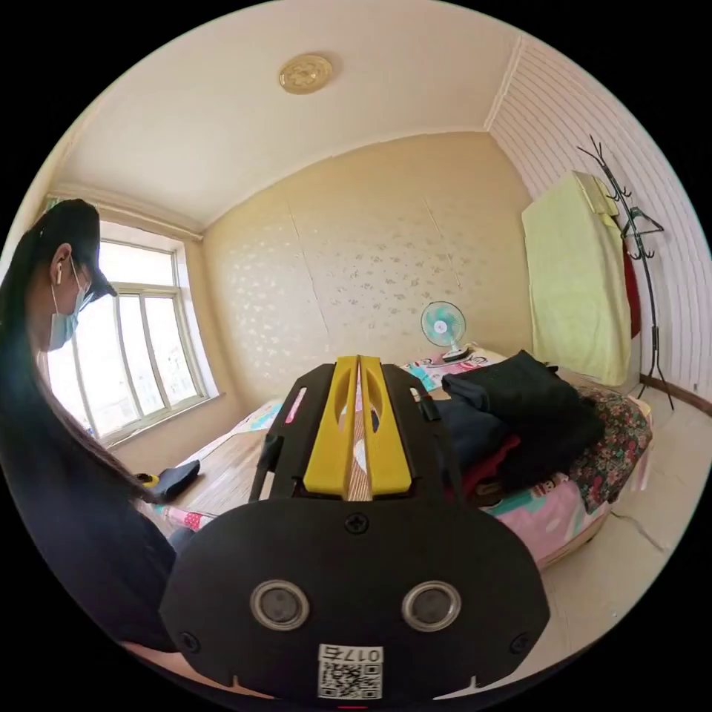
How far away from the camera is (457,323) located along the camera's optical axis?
146.5 centimetres

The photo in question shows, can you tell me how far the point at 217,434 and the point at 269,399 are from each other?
669 millimetres

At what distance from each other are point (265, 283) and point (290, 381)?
3.287 feet

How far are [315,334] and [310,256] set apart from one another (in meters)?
0.717

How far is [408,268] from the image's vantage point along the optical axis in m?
1.620

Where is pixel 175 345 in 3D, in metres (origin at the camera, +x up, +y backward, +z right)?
(0.185, -1.664, -1.903)

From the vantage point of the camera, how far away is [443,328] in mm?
1496

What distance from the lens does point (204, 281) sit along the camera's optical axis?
1909 millimetres

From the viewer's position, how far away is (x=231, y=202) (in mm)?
1602

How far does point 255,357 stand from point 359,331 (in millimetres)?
1132

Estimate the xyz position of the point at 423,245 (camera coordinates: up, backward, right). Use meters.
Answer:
(1.015, -1.555, 0.568)

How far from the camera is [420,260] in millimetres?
1590

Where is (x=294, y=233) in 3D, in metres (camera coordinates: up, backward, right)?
(1.213, -1.656, -0.580)

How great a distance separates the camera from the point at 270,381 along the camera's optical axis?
6.745ft

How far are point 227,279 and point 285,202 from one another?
0.996 meters

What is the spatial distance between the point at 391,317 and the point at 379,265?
0.460 m

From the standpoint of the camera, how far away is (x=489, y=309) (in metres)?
1.597

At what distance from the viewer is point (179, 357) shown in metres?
1.698
